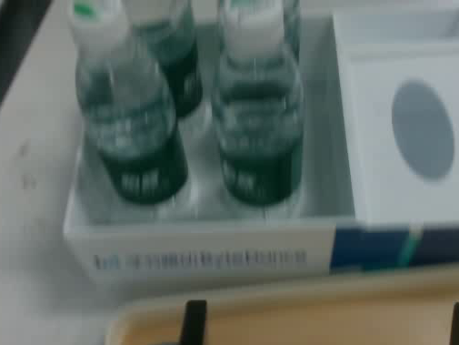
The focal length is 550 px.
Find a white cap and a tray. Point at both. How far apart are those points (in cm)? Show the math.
White cap: pixel (254, 23), depth: about 28.6 cm
Tray: pixel (364, 339), depth: about 38.8 cm
Offset across the image: about 20.3 cm
Depth offset = 38.8 - 28.6 = 10.2 cm
Distance = sqrt(offset across the image^2 + depth offset^2) = sqrt(20.3^2 + 10.2^2) = 22.7 cm
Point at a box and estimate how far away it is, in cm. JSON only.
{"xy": [409, 173], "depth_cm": 37.3}
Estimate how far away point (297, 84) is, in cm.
32.9
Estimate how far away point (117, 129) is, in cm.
34.3
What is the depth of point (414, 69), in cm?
41.2
